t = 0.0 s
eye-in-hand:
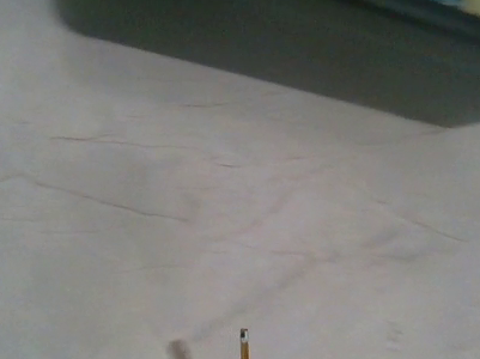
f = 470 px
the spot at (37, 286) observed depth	16.1cm
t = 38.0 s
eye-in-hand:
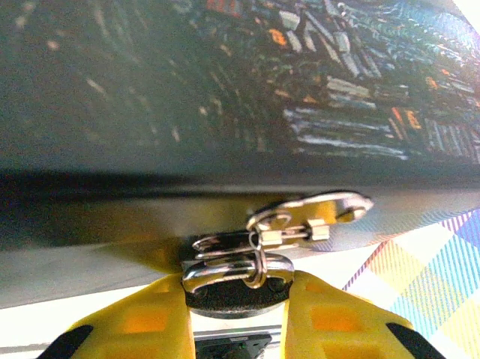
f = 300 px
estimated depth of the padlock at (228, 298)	8.2cm
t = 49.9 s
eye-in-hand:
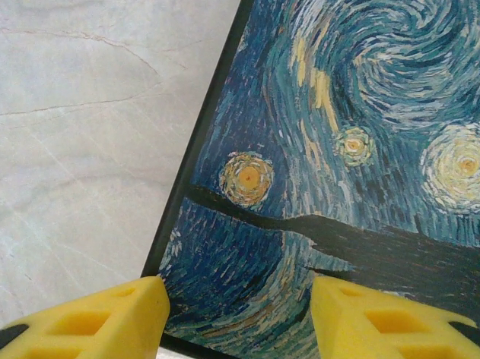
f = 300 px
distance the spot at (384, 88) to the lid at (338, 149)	2.6cm
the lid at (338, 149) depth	10.0cm
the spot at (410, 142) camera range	9.9cm
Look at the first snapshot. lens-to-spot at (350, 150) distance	19.3cm
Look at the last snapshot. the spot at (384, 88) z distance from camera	10.0cm
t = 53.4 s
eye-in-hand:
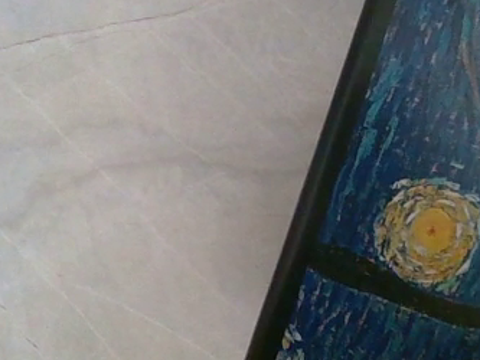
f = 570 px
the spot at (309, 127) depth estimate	17.4cm
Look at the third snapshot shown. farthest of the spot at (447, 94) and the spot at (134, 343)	the spot at (447, 94)
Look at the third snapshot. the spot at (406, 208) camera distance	9.8cm
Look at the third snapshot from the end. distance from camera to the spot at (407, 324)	6.2cm
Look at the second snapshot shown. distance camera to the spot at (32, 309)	27.3cm
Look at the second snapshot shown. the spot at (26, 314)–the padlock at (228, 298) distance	28.7cm
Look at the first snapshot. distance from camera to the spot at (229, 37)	17.9cm
